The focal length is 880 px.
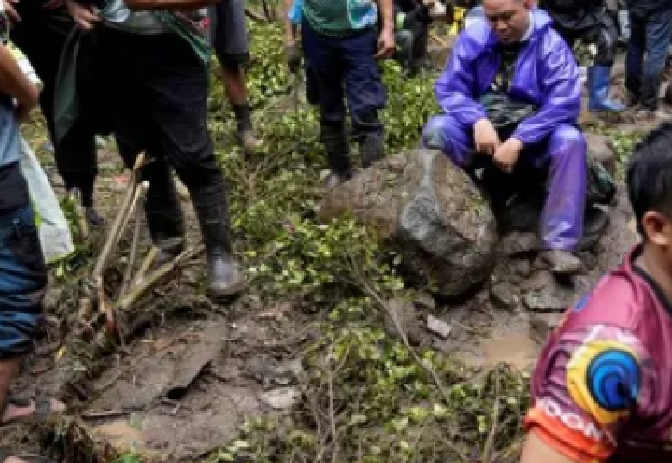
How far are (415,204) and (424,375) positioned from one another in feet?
3.41

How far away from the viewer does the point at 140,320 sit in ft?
13.4

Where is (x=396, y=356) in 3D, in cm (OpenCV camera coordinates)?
(27, 54, 382)

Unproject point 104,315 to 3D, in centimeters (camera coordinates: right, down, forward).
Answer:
(-98, 36, 391)

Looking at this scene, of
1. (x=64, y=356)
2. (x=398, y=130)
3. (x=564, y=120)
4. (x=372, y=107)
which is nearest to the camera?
(x=64, y=356)

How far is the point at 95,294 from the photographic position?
3984 mm

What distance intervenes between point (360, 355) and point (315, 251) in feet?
3.04

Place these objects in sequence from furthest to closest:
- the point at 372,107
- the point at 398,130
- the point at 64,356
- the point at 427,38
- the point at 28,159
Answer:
the point at 427,38
the point at 398,130
the point at 372,107
the point at 64,356
the point at 28,159

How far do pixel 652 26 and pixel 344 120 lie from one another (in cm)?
333

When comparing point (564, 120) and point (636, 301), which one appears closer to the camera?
point (636, 301)

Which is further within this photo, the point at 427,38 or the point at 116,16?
the point at 427,38

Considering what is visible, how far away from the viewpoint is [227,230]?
14.1 feet

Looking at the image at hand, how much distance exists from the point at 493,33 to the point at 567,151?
30.1 inches

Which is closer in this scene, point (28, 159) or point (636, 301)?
point (636, 301)

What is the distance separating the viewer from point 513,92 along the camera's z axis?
4762 millimetres

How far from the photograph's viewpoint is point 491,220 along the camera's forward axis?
15.1 ft

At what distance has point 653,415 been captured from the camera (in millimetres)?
1714

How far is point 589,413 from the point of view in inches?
64.3

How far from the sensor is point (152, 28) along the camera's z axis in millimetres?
3804

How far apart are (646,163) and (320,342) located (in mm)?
2261

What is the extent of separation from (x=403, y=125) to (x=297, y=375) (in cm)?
310

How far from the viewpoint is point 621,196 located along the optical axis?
546 cm

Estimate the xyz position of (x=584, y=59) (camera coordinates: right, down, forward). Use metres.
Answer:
(2.54, -1.76, 8.74)
